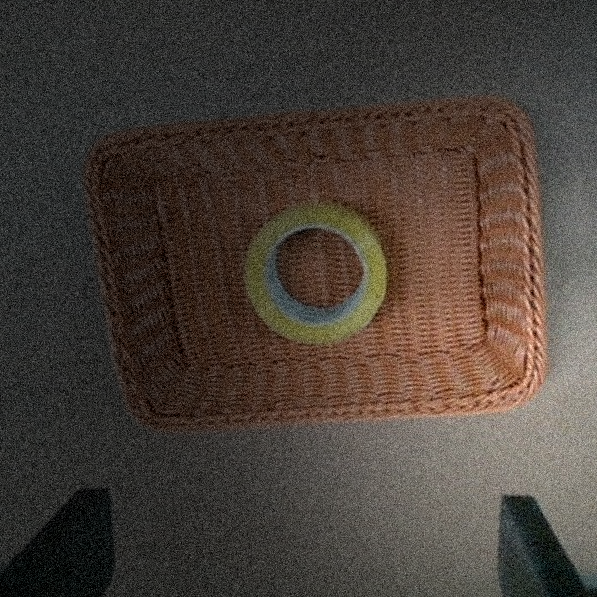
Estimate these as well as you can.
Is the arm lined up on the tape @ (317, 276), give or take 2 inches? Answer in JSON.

{"value": true}

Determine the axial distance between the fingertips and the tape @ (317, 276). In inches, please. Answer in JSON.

{"value_in": 16.3}

